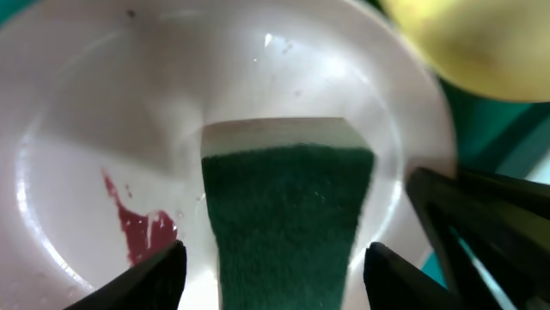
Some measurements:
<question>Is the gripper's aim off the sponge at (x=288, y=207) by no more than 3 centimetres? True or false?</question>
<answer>true</answer>
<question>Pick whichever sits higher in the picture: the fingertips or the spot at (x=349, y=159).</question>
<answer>the spot at (x=349, y=159)</answer>
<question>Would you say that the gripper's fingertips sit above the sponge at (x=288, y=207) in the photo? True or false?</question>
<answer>false</answer>
